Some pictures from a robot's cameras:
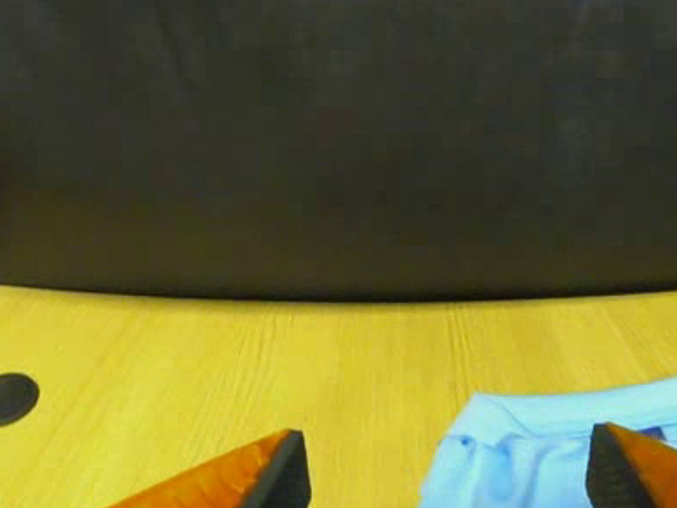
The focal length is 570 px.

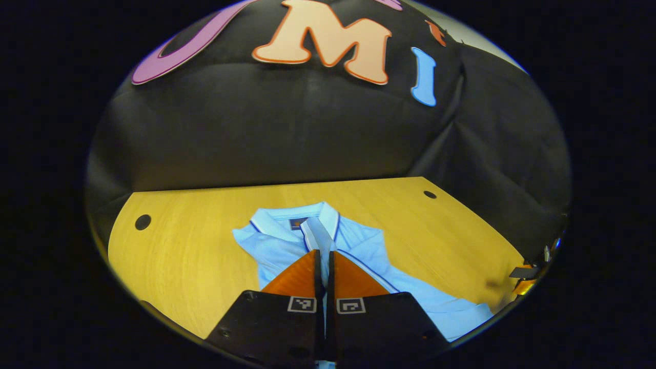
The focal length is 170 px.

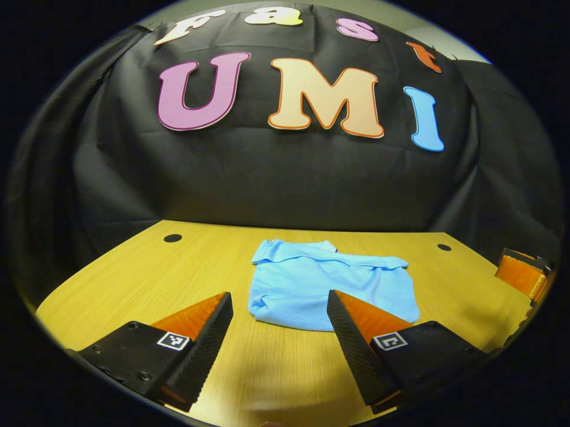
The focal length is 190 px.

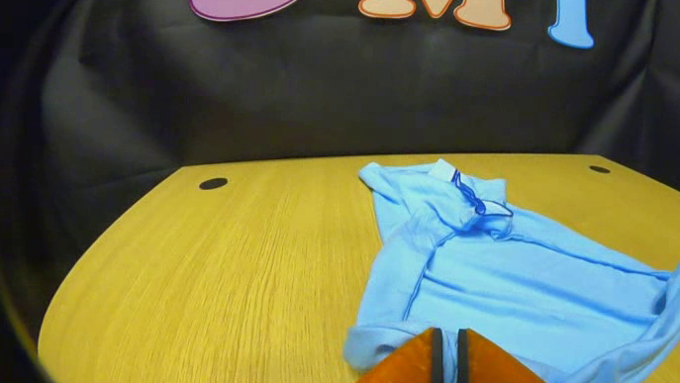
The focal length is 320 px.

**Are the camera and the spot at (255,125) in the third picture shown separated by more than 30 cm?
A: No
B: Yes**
B

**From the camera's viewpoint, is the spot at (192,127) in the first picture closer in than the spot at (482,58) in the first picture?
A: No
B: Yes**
A

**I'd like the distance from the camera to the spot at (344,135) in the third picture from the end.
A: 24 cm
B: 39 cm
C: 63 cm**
B

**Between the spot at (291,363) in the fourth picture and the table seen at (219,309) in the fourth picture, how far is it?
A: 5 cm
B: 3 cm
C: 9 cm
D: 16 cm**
C

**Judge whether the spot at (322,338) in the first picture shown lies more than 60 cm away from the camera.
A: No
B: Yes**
A

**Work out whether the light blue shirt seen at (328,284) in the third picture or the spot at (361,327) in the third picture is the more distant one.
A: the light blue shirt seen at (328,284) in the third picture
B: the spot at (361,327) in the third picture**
A

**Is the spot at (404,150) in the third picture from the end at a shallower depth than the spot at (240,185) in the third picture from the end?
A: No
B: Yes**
A

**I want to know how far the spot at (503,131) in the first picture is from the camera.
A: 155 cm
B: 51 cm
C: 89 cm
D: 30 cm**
D

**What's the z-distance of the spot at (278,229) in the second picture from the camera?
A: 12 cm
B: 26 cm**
B

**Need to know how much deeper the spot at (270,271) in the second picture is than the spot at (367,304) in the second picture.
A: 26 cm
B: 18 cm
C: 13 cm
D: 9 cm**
C

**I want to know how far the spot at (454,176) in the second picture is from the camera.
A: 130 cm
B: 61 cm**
B

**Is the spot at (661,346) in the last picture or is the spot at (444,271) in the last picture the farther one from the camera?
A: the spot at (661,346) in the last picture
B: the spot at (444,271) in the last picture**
B

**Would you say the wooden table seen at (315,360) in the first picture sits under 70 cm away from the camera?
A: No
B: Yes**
B

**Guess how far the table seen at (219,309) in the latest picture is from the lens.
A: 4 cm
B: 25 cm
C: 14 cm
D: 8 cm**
B

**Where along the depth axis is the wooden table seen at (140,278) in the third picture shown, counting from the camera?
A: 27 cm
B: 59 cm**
A

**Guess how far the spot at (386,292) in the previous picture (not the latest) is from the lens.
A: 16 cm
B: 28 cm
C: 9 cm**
B

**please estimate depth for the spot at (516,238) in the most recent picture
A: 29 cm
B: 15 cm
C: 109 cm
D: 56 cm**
A

